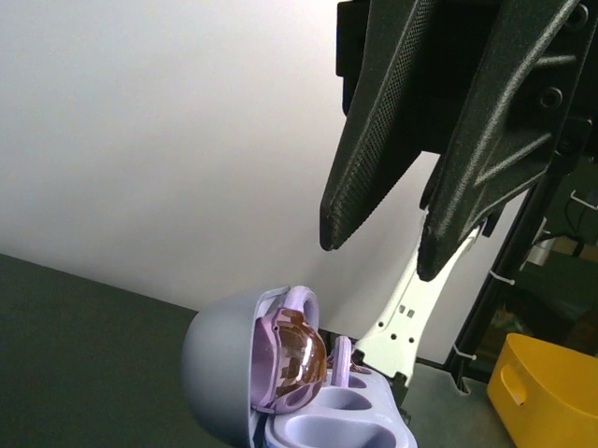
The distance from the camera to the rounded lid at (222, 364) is 7 cm.
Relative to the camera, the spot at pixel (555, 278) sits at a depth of 259 cm.
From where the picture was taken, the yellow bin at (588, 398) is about 70 cm away.
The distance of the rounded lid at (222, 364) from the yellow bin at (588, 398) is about 89 cm.
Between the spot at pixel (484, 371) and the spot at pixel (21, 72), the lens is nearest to the spot at pixel (21, 72).
